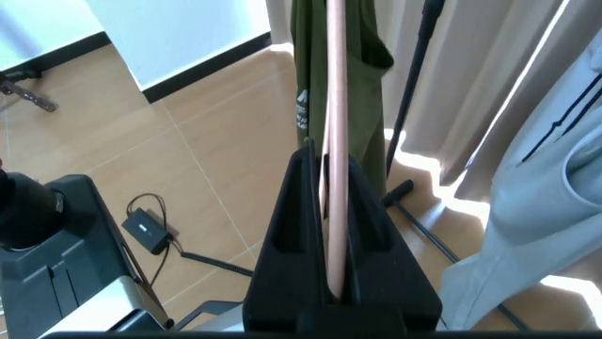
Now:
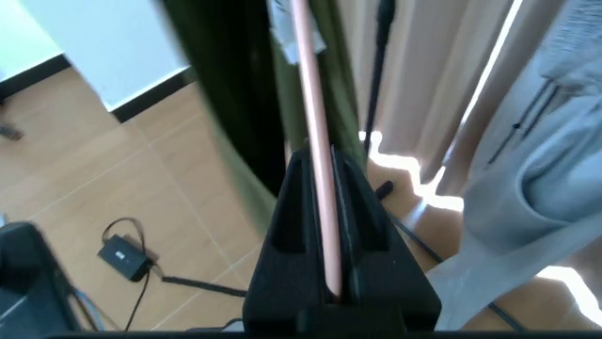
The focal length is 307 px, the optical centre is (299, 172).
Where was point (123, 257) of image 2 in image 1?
[146, 230]
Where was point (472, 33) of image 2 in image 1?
[513, 35]
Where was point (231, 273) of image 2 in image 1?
[248, 255]
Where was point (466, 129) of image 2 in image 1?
[494, 133]
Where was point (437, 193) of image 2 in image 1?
[456, 196]
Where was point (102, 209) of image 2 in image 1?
[127, 183]
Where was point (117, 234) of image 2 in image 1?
[140, 208]
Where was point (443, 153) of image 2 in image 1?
[468, 155]
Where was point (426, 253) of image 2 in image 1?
[442, 253]
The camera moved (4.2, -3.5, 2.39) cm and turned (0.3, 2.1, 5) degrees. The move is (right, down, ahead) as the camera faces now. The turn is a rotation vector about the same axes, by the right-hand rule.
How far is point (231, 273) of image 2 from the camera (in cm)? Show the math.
Match in image 1: (248, 255)
Lens distortion: small
Corrected for the turn = (248, 255) rotated by (-0.3, -2.1, -5) degrees = (244, 262)
Disparity in x = 244 - 231 = 13 px
Pixels from centre = 244 - 299 = -55 px
Depth = (focal length * move right - pixels from centre * move ahead) / disparity = (307 * 4.2 - (-55) * 2.39) / 13 = (1289.4 - (-131.45)) / 13 = 1420.85 / 13 = 109.3 cm
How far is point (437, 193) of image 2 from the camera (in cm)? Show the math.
Match in image 1: (456, 196)
Lens distortion: small
Corrected for the turn = (456, 196) rotated by (-0.3, -2.1, -5) degrees = (444, 184)
Disparity in y = 184 - 193 = -9 px, too small to triangulate
Depth by eye ≈ 120.2 cm
